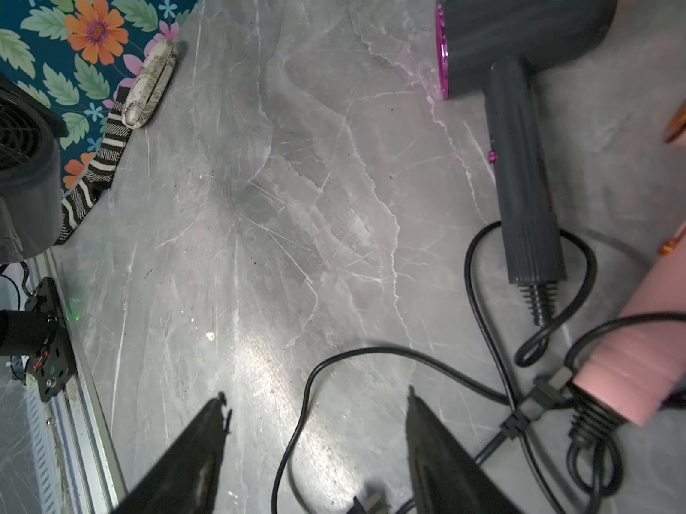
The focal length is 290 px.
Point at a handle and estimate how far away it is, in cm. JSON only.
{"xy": [528, 216], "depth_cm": 20.5}
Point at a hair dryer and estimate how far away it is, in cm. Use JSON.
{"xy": [502, 40], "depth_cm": 21.1}
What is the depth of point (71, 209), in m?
0.554
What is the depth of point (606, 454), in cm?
18.0
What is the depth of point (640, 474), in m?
0.175
